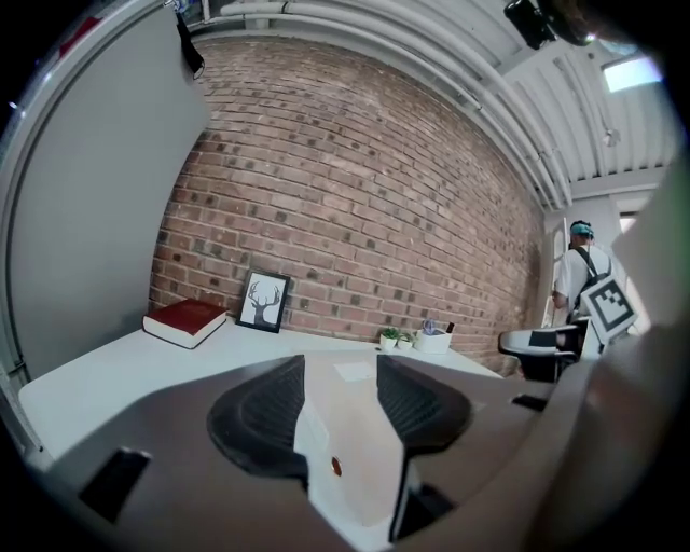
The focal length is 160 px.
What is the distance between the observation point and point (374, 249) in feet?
2.184

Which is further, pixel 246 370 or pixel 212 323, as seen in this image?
pixel 212 323

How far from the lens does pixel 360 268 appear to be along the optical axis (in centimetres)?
65.4

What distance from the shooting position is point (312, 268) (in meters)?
0.605

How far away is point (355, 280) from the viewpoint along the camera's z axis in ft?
2.134

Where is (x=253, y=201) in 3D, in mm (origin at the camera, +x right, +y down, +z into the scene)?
(-342, -282, 536)

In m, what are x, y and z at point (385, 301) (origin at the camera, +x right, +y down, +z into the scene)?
(0.177, 0.112, 0.690)

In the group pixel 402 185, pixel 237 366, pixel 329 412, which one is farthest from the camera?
pixel 402 185

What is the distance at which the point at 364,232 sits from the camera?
651 mm

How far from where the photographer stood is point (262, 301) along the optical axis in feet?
1.744

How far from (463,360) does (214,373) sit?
0.922 m

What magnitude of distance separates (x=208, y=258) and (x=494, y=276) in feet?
5.341

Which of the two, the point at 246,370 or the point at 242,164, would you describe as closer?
the point at 246,370

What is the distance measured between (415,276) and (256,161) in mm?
852

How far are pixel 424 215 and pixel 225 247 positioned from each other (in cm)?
87.7

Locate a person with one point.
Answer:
(577, 279)

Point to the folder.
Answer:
(346,431)

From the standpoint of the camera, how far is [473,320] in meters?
0.870

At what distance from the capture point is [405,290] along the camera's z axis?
71.4 cm
